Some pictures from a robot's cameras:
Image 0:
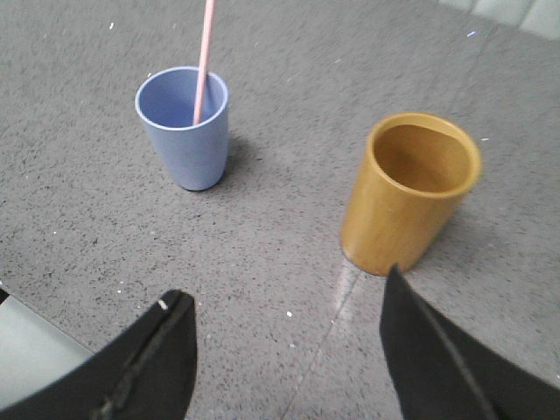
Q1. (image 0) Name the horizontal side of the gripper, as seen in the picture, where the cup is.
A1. right

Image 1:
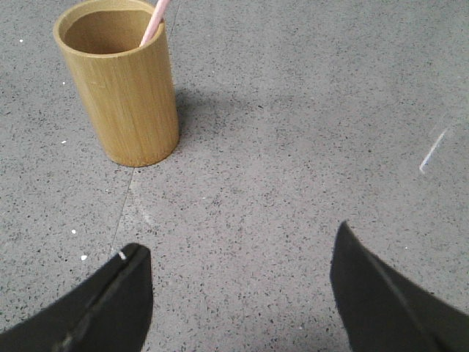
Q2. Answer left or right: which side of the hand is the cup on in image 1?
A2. left

